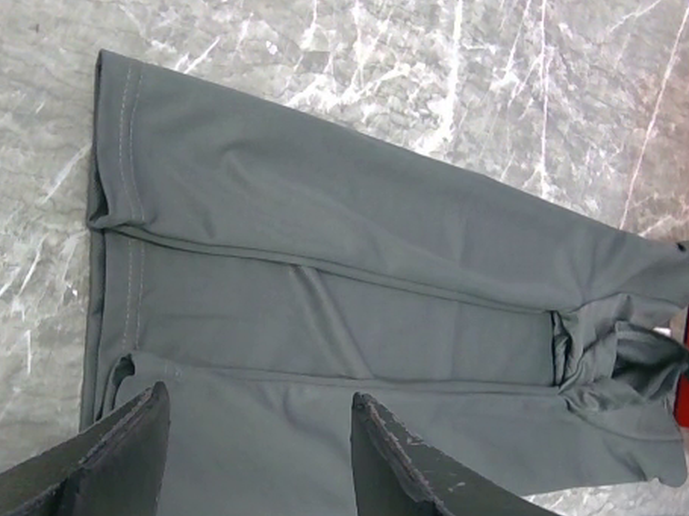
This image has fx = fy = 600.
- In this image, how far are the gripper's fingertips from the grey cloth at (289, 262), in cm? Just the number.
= 20.0
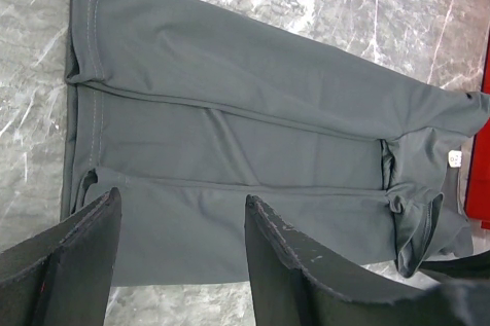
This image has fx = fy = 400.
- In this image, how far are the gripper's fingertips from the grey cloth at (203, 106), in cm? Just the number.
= 20.0
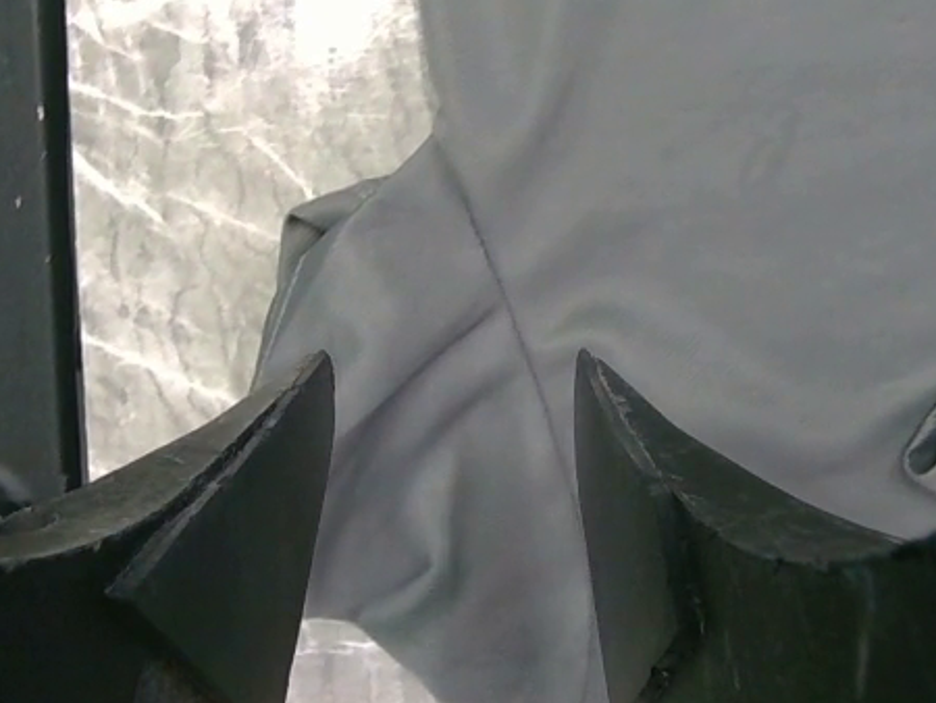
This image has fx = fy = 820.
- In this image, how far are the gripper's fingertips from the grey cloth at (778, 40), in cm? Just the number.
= 14.0
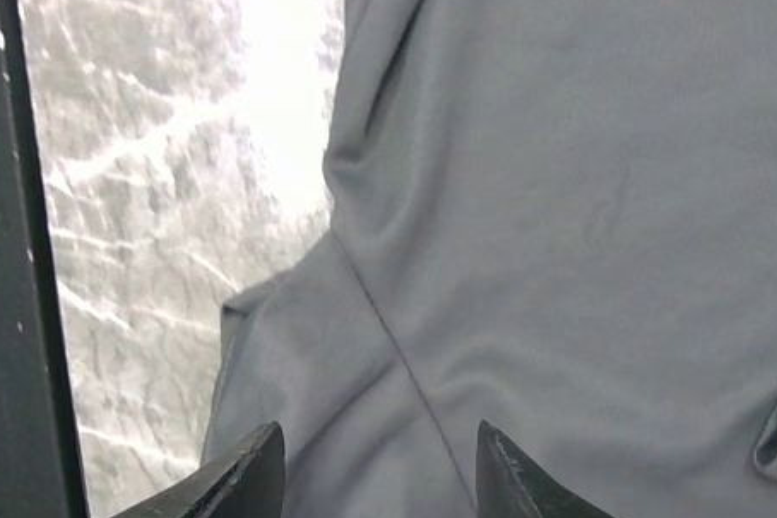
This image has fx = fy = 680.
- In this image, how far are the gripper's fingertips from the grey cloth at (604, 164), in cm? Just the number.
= 13.4
